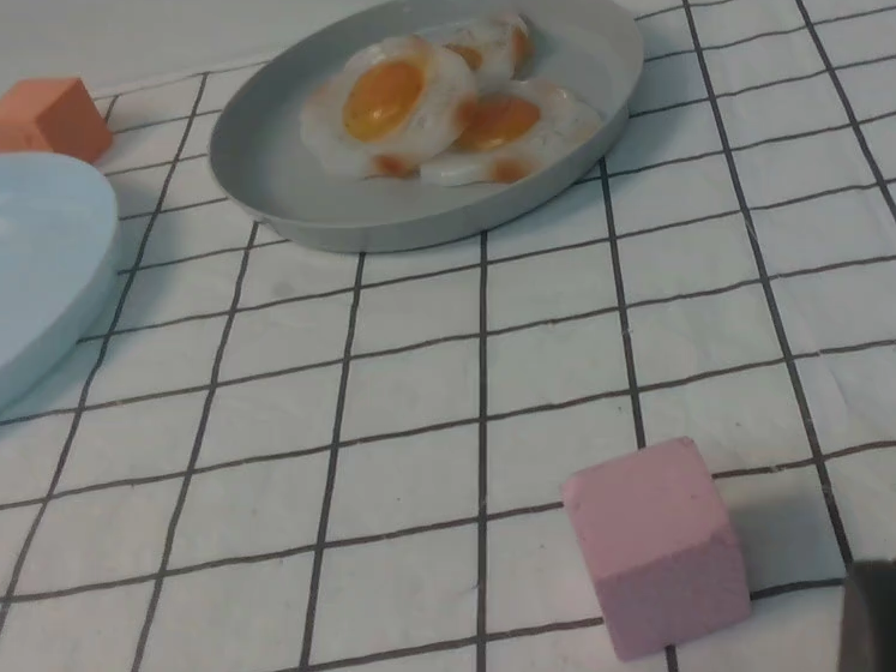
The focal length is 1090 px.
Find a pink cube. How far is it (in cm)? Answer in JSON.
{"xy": [639, 501], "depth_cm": 25.5}
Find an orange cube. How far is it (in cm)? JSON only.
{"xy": [43, 117], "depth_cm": 48.6}
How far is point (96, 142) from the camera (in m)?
0.515
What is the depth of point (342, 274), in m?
0.412
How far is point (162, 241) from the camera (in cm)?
45.3
